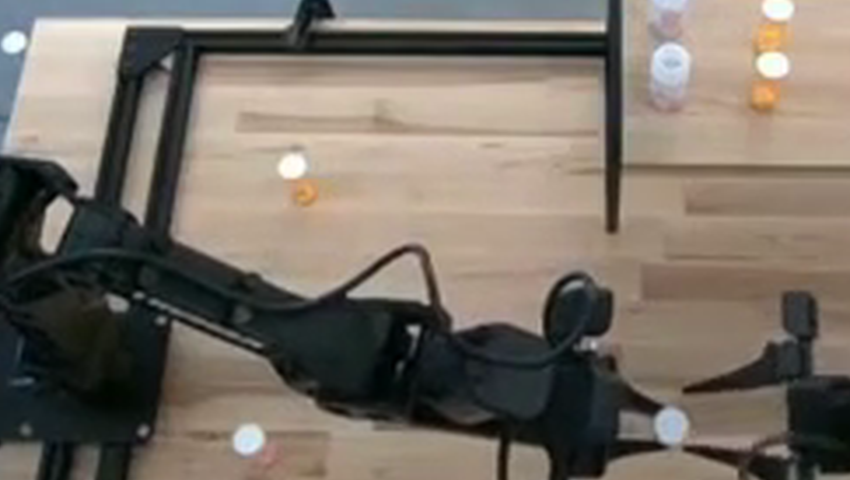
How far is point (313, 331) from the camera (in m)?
0.729
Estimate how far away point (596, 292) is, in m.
0.829
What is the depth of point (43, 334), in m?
0.816
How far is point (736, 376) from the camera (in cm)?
79.8
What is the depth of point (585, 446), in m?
0.811
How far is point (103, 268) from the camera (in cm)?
65.6
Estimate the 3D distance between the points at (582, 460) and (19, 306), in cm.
38.7
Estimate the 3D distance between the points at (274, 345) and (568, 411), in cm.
20.1
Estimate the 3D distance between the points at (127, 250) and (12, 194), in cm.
8.5
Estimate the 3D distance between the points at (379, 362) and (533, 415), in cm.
11.6
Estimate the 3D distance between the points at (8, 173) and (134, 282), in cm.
11.4
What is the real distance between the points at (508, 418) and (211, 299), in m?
0.219
